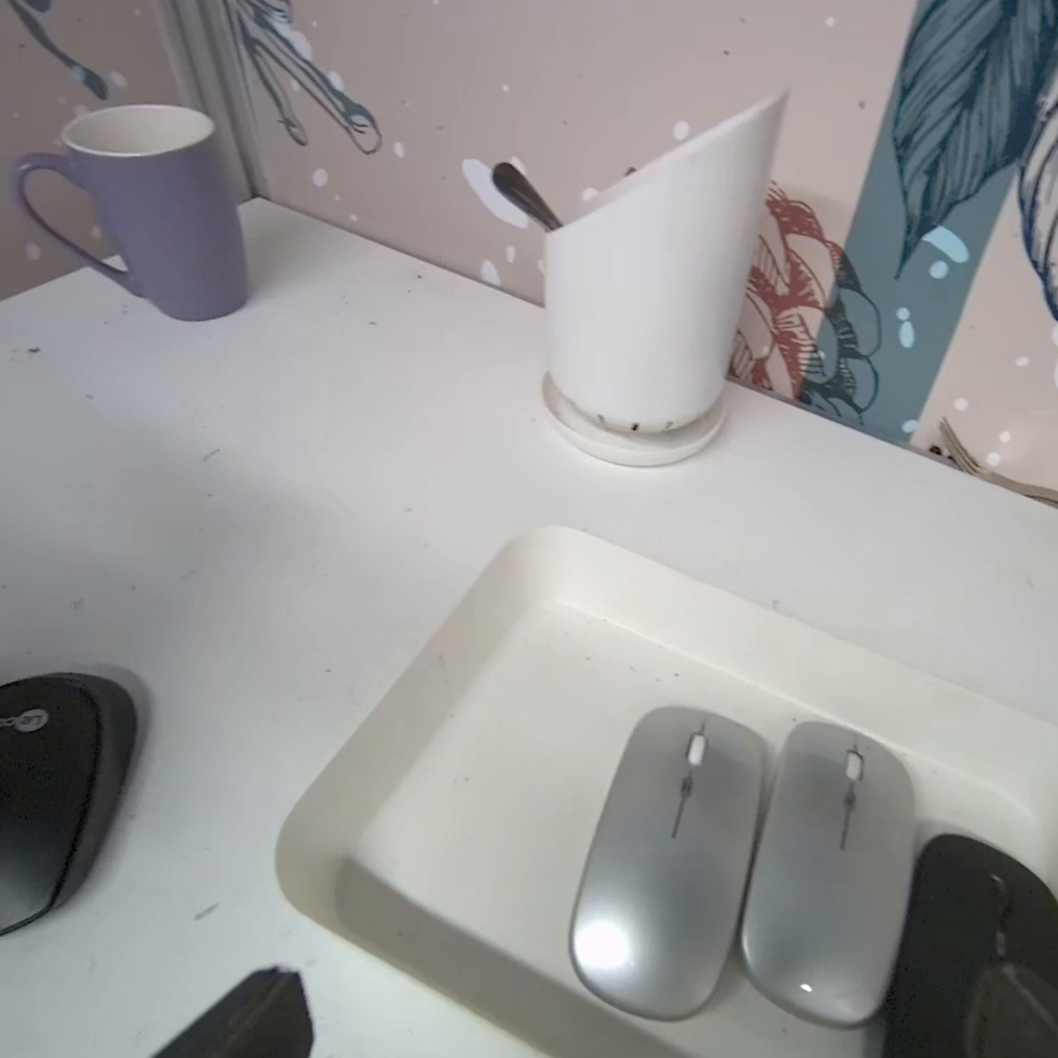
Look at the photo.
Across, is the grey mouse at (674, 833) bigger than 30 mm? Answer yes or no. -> yes
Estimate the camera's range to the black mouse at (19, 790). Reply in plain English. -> It's about 245 mm away.
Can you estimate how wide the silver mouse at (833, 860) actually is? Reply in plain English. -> 56 mm or so.
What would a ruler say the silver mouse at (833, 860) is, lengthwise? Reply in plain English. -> Approximately 108 mm.
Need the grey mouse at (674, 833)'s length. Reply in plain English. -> around 114 mm
